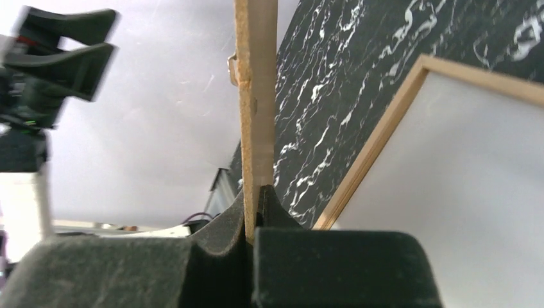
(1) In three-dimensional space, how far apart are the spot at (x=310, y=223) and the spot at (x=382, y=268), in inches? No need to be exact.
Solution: Around 20 inches.
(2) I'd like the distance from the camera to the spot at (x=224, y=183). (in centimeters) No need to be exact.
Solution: Around 93 centimeters.
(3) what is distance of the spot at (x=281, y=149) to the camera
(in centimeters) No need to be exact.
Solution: Around 66 centimeters.
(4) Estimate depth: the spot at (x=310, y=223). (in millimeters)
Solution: Around 521 millimeters.
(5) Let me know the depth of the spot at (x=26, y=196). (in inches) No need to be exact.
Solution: Around 18 inches.
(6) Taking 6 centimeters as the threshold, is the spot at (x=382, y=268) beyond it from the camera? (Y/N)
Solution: N.
